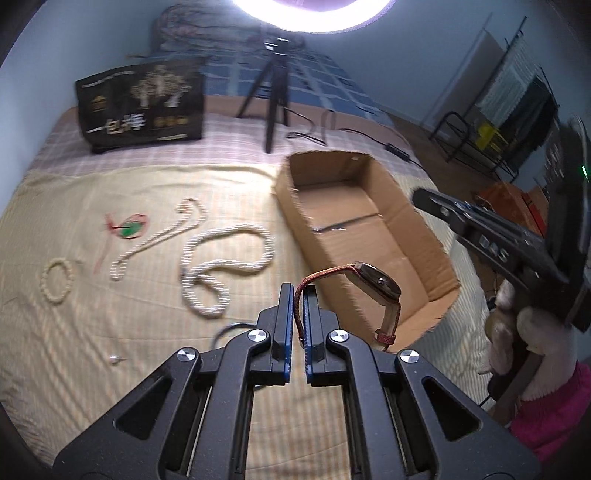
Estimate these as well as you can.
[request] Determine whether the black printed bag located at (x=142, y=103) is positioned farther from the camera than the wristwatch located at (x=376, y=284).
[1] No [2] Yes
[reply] [2]
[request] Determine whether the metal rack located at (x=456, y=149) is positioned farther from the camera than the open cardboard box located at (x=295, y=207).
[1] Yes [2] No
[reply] [1]
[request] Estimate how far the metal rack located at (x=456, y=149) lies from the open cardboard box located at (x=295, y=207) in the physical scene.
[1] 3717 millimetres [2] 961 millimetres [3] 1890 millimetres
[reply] [3]
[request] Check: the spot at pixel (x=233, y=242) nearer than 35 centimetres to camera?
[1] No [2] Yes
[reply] [2]
